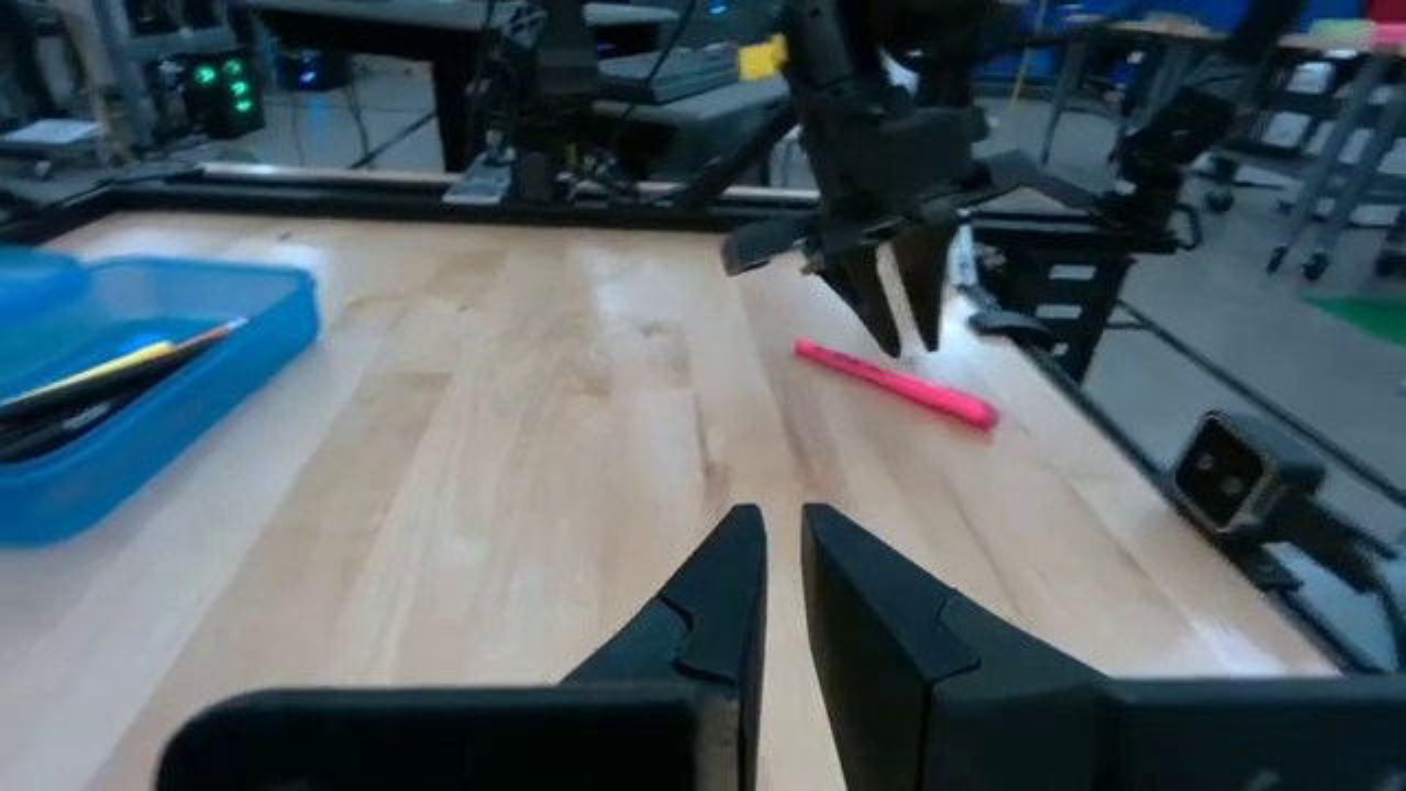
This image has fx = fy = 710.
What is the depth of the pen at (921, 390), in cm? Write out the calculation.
Real size ≈ 13.7 cm
Opposite edges: (797, 341), (999, 422)
Size in pixels = √((999 - 797)² + (422 - 341)²) = 218 px
Depth = focal length · real size / size in pixels = 710 · 13.7 / 218 = 44.6 cm
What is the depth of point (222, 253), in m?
0.554
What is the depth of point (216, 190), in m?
0.644
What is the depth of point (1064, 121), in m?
5.111
